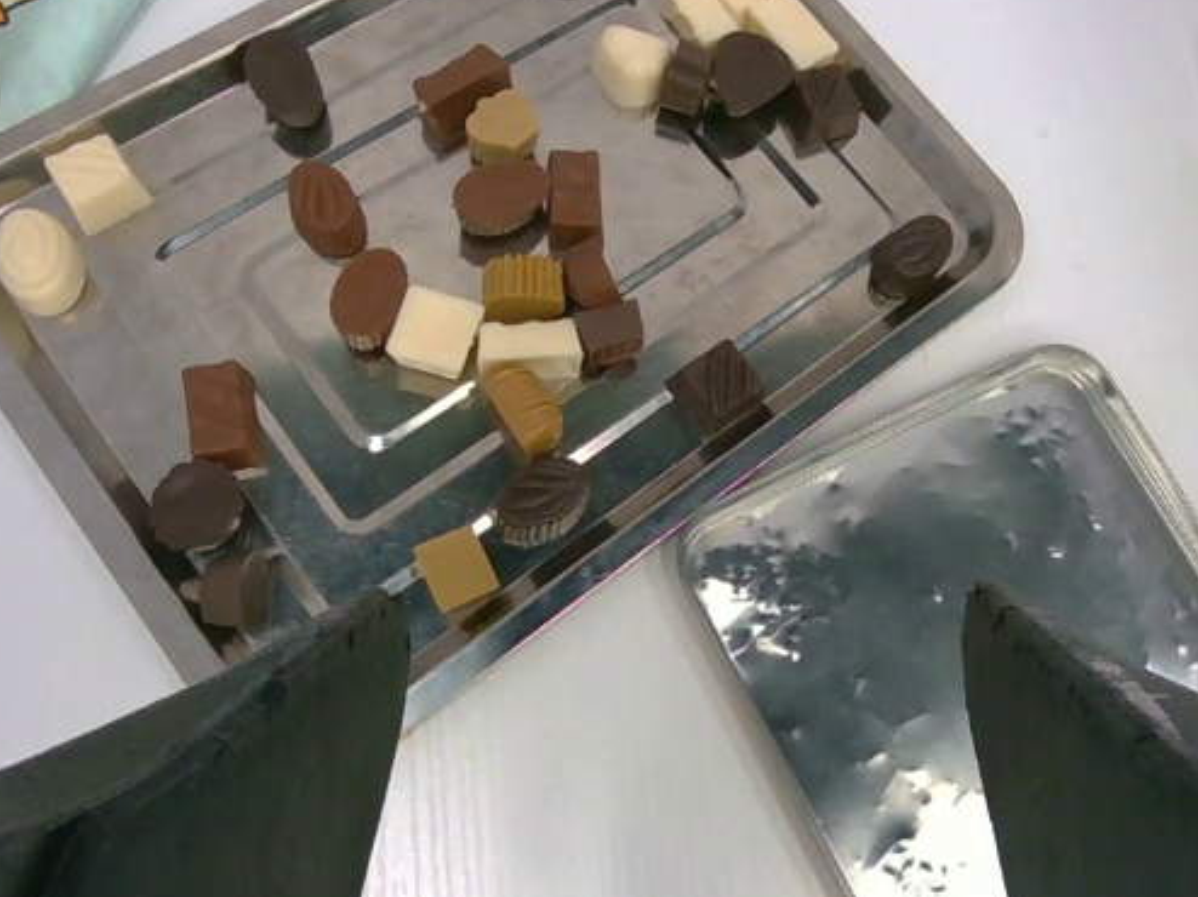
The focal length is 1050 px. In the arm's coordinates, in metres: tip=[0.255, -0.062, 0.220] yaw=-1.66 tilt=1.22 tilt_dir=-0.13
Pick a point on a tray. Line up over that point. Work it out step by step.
Tray: at (745, 224)
Where the gripper would land: (617, 734)
Offset right in the image ≈ 0.045 m
Offset up in the image ≈ 0.193 m
Image right, in the arm's axes = (cos(yaw), sin(yaw)) = (cos(-1.66), sin(-1.66)) = (-0.089, -0.996)
Image up, in the arm's axes = (-sin(yaw), cos(yaw)) = (0.996, -0.089)
Move = offset right * image right + offset up * image up = 0.045 * (-0.089, -0.996) + 0.193 * (0.996, -0.089) = (0.188, -0.062) m
New position = tip + move = (0.255, -0.062) + (0.188, -0.062) = (0.443, -0.124) m
Distance to move = sqrt(0.188^2 + (-0.062)^2) = 0.198 m
Lined up to begin with (within 0.02 m)? 0.198 >= 0.02, so no
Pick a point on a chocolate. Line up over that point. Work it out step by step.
Chocolate: at (367, 292)
Where the gripper would land: (617, 734)
Offset right in the image ≈ -0.091 m
Offset up in the image ≈ 0.146 m
Image right, in the arm's axes = (cos(yaw), sin(yaw)) = (cos(-1.66), sin(-1.66)) = (-0.089, -0.996)
Image up, in the arm's axes = (-sin(yaw), cos(yaw)) = (0.996, -0.089)
Move = offset right * image right + offset up * image up = -0.091 * (-0.089, -0.996) + 0.146 * (0.996, -0.089) = (0.154, 0.078) m
New position = tip + move = (0.255, -0.062) + (0.154, 0.078) = (0.409, 0.016) m
Distance to move = sqrt(0.154^2 + 0.078^2) = 0.173 m
Lined up to begin with (within 0.02 m)? 0.173 >= 0.02, so no
